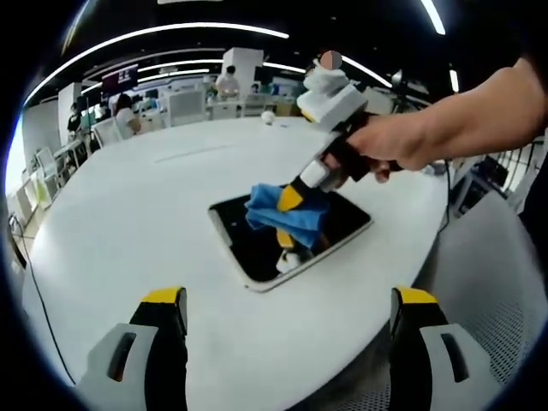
Camera distance of the spot at (412, 172)?
58.5 centimetres

Need depth of the spot at (356, 95) from the camera.
15.7 centimetres

How far is the spot at (329, 175) from me, looking through this camera?
20.1 centimetres

